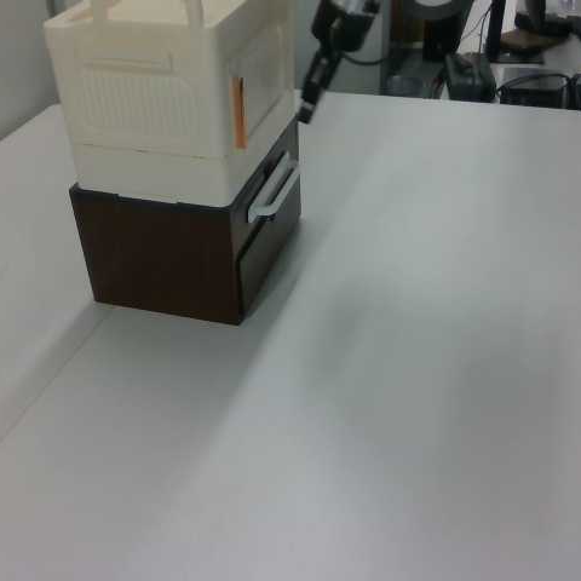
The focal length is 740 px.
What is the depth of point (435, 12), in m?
0.826
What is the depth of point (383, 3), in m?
0.937
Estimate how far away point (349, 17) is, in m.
0.948
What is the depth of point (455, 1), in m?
0.809
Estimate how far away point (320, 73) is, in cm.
98.4
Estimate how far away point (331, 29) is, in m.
0.960
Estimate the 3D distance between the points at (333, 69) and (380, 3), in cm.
11.0
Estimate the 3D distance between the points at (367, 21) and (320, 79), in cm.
9.4
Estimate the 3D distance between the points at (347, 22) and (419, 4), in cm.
14.6
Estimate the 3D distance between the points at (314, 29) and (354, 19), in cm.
5.8
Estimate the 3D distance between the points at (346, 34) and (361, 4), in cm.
4.5
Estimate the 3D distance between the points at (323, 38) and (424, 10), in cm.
17.6
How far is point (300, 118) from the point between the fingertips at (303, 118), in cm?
0.7
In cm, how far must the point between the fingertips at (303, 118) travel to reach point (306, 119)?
1.6
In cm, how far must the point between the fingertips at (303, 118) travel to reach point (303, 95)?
6.1
